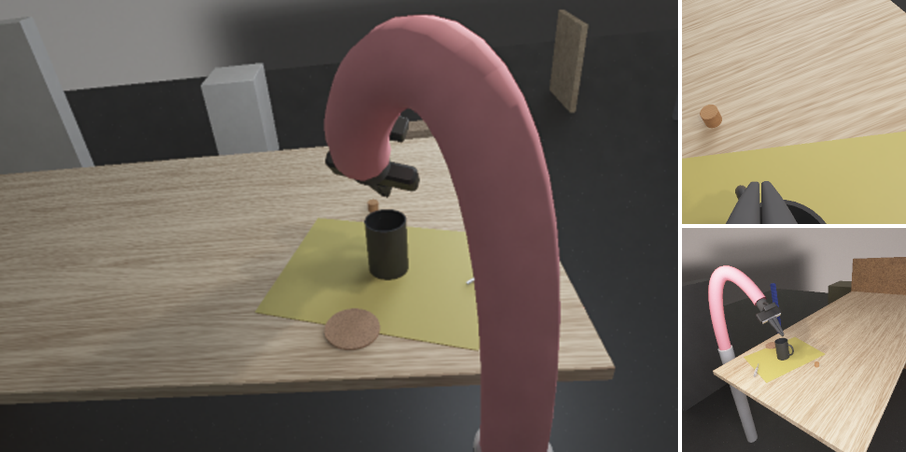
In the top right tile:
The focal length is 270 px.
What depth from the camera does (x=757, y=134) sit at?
0.340 m

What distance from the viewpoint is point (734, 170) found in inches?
12.16

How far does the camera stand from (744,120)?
35.4 centimetres

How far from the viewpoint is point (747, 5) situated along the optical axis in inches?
20.13

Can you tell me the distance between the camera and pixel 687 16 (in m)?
0.512

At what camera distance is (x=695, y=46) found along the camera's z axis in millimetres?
457

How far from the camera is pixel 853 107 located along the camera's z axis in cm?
35.5

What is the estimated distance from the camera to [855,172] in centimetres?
30.0
